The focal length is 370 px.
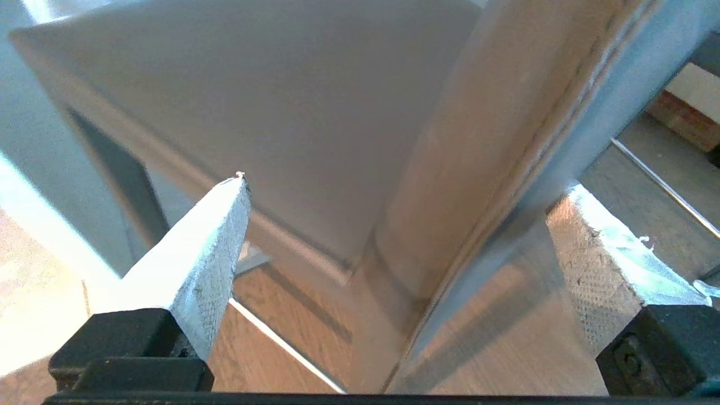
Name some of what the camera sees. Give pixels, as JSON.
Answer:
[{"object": "bar stool", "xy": [466, 140]}]

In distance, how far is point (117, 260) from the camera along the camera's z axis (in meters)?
0.587

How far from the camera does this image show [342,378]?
2.283 ft

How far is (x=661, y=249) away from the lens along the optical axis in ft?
3.363
